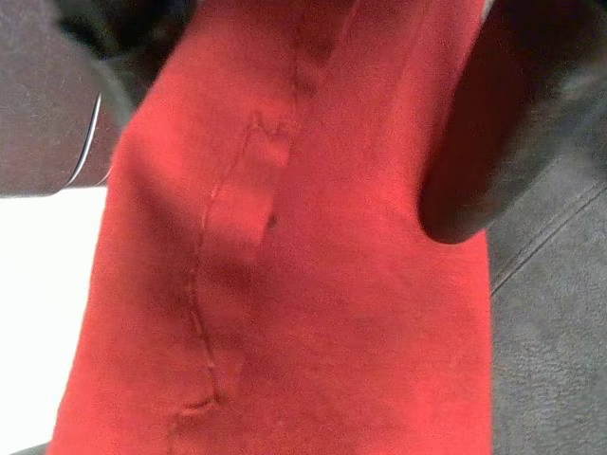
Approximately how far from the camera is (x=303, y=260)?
78 millimetres

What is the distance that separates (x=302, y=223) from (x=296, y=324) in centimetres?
2.1

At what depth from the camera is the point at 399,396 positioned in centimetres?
8.4

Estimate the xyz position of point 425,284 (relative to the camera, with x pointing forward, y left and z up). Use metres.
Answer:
(0.092, -0.029, -0.013)

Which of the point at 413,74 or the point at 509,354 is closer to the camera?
the point at 413,74

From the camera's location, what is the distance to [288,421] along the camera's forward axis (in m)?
0.076

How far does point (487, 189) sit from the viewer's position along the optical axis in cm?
7.1

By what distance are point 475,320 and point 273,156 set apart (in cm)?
7.0

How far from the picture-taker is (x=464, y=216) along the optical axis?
8.2cm

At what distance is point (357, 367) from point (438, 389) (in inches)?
0.94

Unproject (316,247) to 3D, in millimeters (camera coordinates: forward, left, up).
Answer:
(79, -2, -3)

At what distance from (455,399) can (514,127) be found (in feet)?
0.219

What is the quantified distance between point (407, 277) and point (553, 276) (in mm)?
227

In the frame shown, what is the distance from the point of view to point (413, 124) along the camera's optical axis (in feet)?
0.271

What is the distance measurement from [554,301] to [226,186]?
276mm

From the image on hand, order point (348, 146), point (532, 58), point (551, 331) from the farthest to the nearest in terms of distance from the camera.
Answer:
point (551, 331) > point (348, 146) > point (532, 58)

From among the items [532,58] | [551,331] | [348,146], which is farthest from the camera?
[551,331]

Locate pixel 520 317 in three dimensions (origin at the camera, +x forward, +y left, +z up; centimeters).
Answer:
(26.5, -15.3, -6.0)

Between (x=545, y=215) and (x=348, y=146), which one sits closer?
(x=348, y=146)

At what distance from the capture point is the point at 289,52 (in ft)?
0.204

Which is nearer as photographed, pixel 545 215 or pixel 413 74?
pixel 413 74

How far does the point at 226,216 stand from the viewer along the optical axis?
0.204 ft

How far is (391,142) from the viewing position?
0.081 metres
